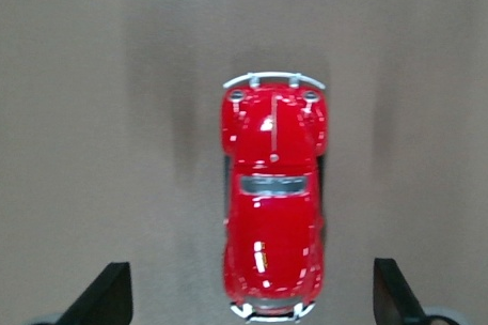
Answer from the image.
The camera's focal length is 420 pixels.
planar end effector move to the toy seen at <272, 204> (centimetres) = right by 0.7, then up by 2.5
